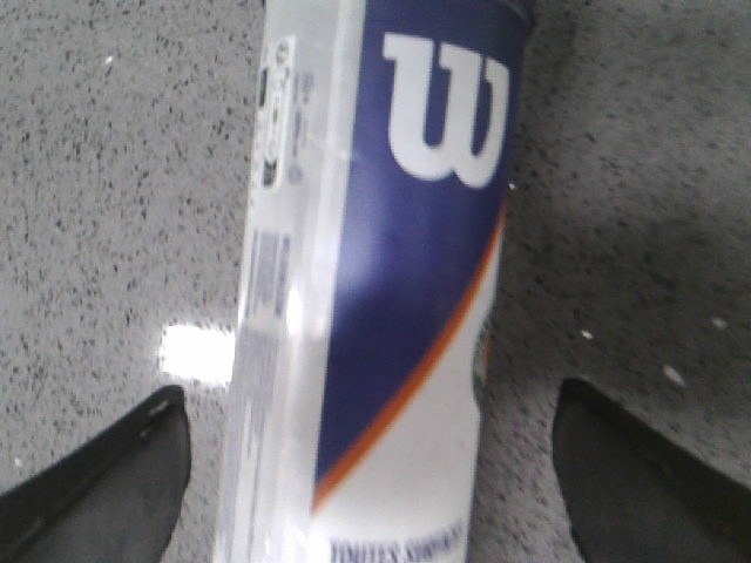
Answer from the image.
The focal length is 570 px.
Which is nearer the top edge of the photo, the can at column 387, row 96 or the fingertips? The can at column 387, row 96.
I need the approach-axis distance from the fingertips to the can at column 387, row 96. Approx. 0.013 m.
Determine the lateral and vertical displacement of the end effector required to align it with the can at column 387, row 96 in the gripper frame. Right 0.001 m, up 0.063 m.
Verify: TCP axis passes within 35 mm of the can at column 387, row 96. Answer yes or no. No.
